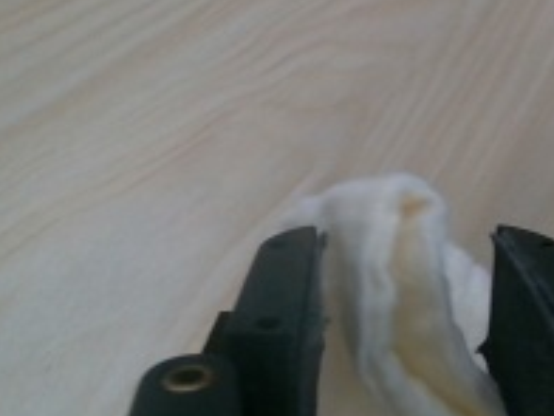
### In the actual world, the spot at [312, 21] is how far from the cloth located at [399, 324]?
Measured point to point, the spot at [312, 21] and the cloth located at [399, 324] are 11.8 cm apart.

### In the actual world, the spot at [210, 210] is how far from the spot at [72, 321]?
Measured point to point, the spot at [210, 210] and the spot at [72, 321] are 4.3 cm apart.

### In the actual world, the spot at [507, 134] is how far from the spot at [114, 278]?
Measured point to point, the spot at [507, 134] and the spot at [114, 278] are 14.3 cm apart.

